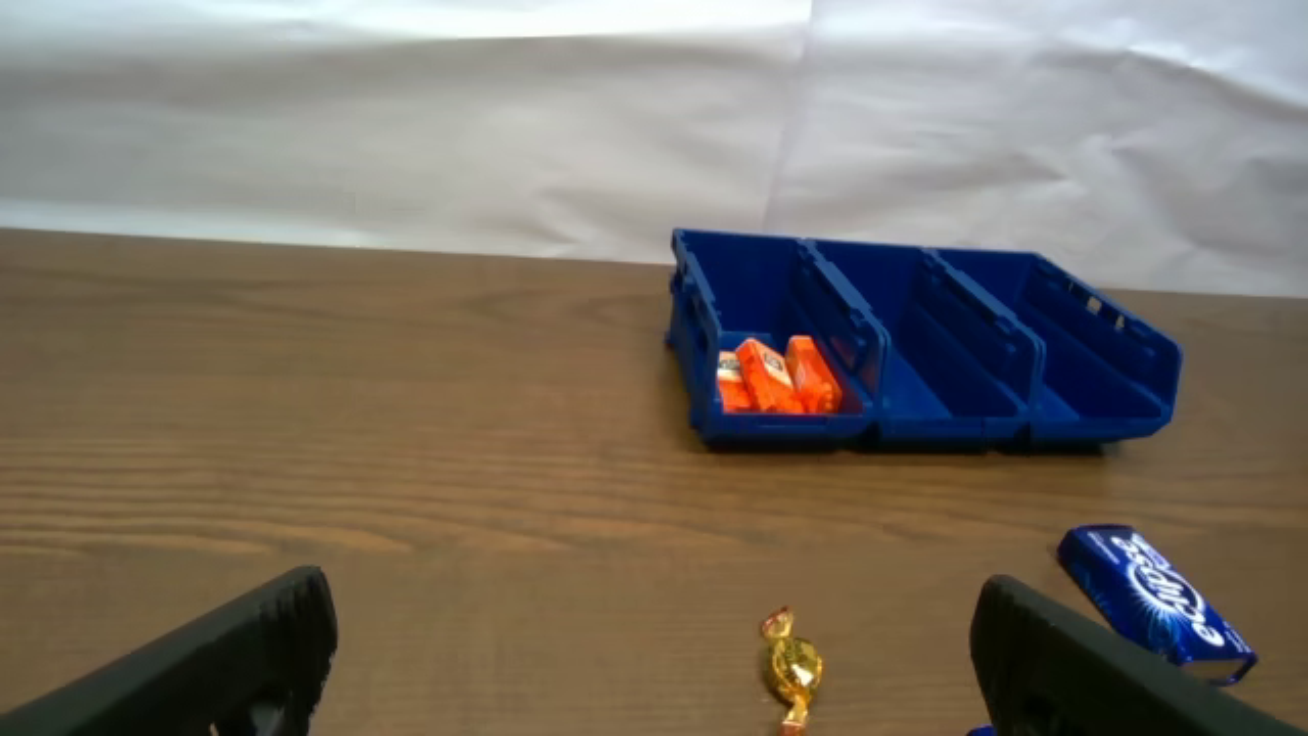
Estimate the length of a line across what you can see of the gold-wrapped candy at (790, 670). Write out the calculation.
True size ≈ 2.3 cm
Opposite edges: (765, 673), (822, 668)
Size in pixels = √((822 - 765)² + (673 - 668)²) = 57 px
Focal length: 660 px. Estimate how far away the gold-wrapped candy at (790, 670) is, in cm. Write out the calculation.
Distance from the camera = focal length × true size / size in pixels = 660 × 2.3 / 57 = 26.6 cm
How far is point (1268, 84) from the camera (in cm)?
61.5
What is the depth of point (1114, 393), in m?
0.424
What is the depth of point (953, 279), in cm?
45.2
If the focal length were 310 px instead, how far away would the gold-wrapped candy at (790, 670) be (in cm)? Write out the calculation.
Distance from the camera = focal length × true size / size in pixels = 310 × 2.3 / 57 = 12.5 cm
